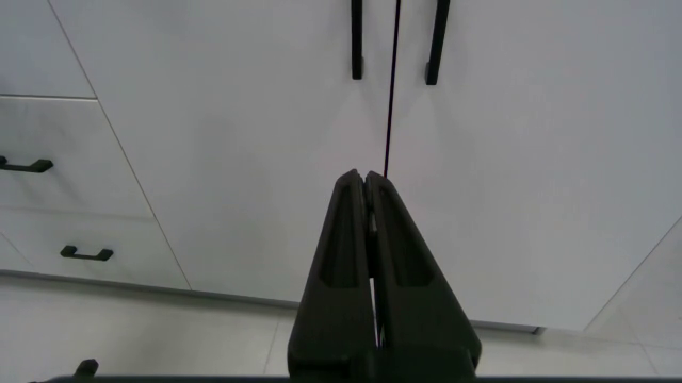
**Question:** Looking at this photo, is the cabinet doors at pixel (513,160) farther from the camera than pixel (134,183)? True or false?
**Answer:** False.

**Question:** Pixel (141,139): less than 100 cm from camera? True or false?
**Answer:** True.

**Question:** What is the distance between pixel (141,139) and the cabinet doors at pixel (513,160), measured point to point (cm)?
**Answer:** 48.2 cm.

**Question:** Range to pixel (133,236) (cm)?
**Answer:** 62.6 cm.

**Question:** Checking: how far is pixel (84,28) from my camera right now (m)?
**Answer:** 0.388 m.

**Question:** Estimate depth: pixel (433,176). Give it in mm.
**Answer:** 436 mm.

